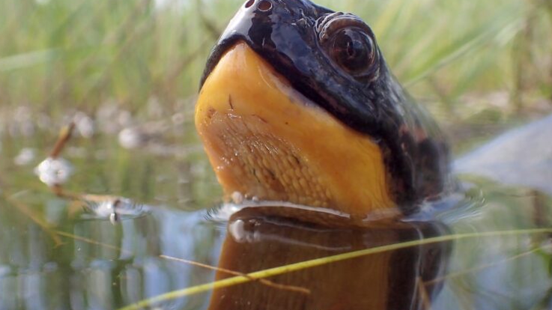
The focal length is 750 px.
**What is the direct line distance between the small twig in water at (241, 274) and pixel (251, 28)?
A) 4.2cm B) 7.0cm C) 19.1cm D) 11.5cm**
A

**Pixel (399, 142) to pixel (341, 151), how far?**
1.5cm

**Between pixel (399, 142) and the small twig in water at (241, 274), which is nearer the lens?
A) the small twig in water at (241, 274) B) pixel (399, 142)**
A

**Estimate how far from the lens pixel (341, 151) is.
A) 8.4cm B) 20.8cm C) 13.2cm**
C

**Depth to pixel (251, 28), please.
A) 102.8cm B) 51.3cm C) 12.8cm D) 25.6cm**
C

